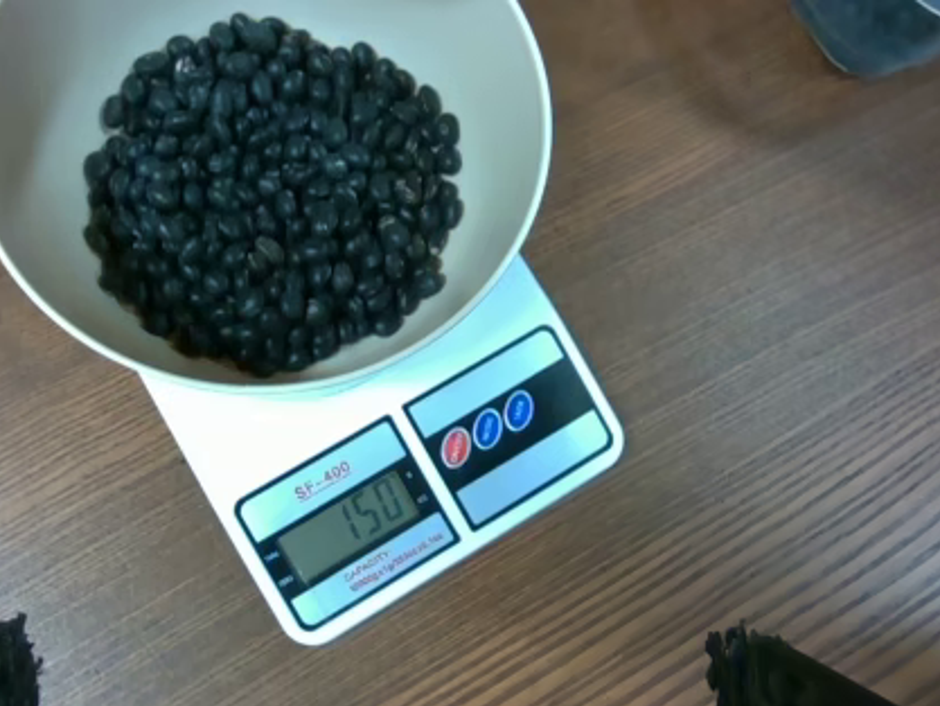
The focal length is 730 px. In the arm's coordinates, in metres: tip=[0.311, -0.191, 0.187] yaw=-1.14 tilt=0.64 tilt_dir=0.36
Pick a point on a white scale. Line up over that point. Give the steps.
White scale: at (546, 461)
Where the gripper would land: (362, 587)
Gap right in the image ≈ 0.071 m
Gap up in the image ≈ 0.048 m
Image right, in the arm's axes = (cos(yaw), sin(yaw)) = (cos(-1.14), sin(-1.14)) = (0.418, -0.909)
Image up, in the arm's axes = (-sin(yaw), cos(yaw)) = (0.909, 0.418)
Move = gap right · image right + gap up · image up = 0.071 · (0.418, -0.909) + 0.048 · (0.909, 0.418) = (0.073, -0.044) m
Goal = tip + move = (0.311, -0.191) + (0.073, -0.044) = (0.384, -0.235) m
Length of the move = √(0.073² + (-0.044)²) = 0.085 m
Lined up to begin with (within 0.02 m)? 0.085 ≥ 0.02, so no
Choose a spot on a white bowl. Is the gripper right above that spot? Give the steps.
White bowl: at (7, 226)
Where the gripper would land: (362, 587)
Gap right in the image ≈ -0.102 m
Gap up in the image ≈ 0.102 m
Image right, in the arm's axes = (cos(yaw), sin(yaw)) = (cos(-1.14), sin(-1.14)) = (0.418, -0.909)
Image up, in the arm's axes = (-sin(yaw), cos(yaw)) = (0.909, 0.418)
Move = gap right · image right + gap up · image up = -0.102 · (0.418, -0.909) + 0.102 · (0.909, 0.418) = (0.050, 0.135) m
Goal = tip + move = (0.311, -0.191) + (0.050, 0.135) = (0.361, -0.056) m
Length of the move = √(0.050² + 0.135²) = 0.144 m
Lined up (within 0.02 m)? 0.144 ≥ 0.02, so no
